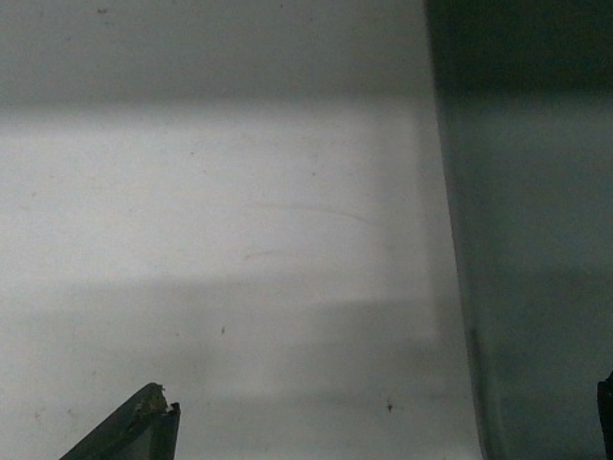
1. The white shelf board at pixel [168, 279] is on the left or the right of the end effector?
left
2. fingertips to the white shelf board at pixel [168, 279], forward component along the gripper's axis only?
4.8 cm
